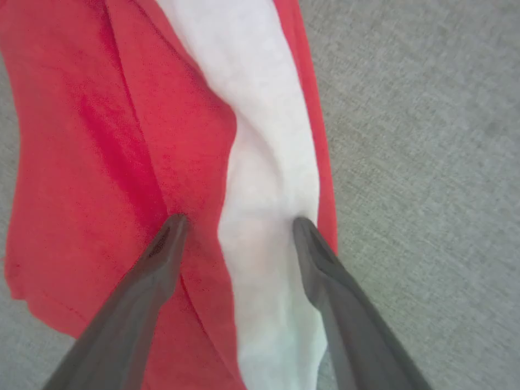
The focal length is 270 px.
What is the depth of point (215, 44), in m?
0.086
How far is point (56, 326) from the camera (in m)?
0.116
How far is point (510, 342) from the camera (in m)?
0.100
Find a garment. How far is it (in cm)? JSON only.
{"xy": [165, 97], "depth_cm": 9.6}
